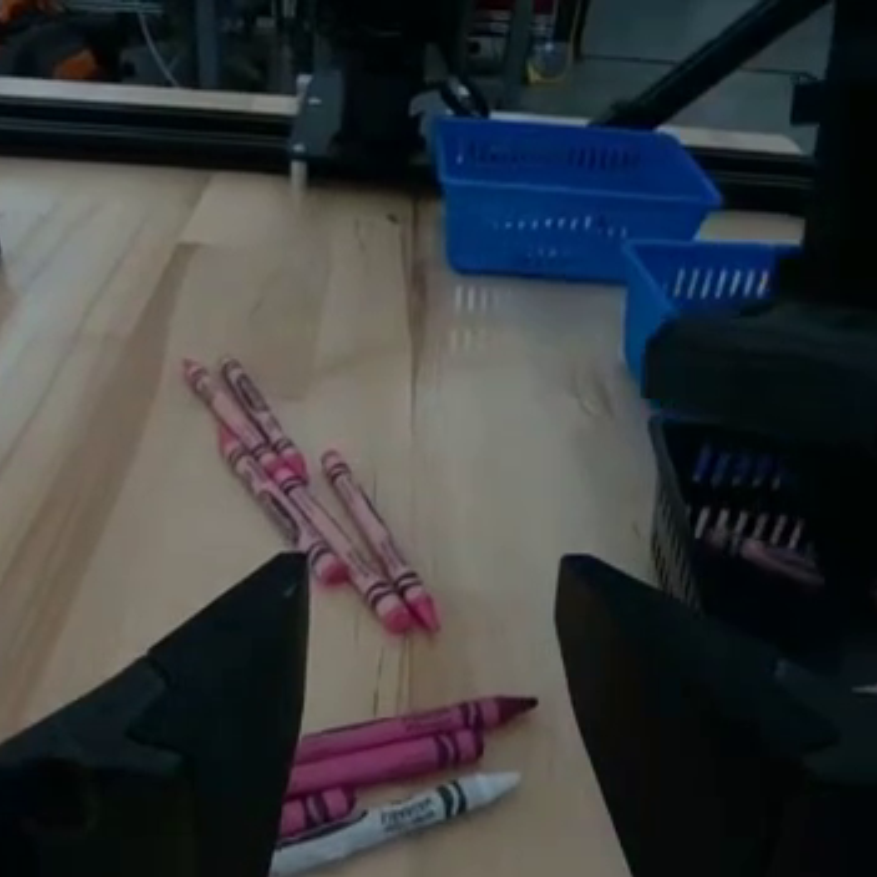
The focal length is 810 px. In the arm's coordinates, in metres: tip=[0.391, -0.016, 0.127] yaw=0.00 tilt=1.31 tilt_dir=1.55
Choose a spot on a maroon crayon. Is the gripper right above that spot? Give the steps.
Maroon crayon: at (414, 758)
Going straight down, the gripper lands: below the image
Gap right in the image ≈ 0.010 m
Gap up in the image ≈ 0.056 m
Image right, in the arm's axes = (cos(yaw), sin(yaw)) = (cos(0.00), sin(0.00)) = (1.000, 0.000)
Image up, in the arm's axes = (-sin(yaw), cos(yaw)) = (0.000, 1.000)
Move = gap right * image right + gap up * image up = 0.010 * (1.000, 0.000) + 0.056 * (0.000, 1.000) = (0.010, 0.056) m
Goal = tip + move = (0.391, -0.016) + (0.010, 0.056) = (0.401, 0.040) m
Length of the move = sqrt(0.010^2 + 0.056^2) = 0.057 m
Lined up (within 0.02 m)? 0.057 >= 0.02, so no
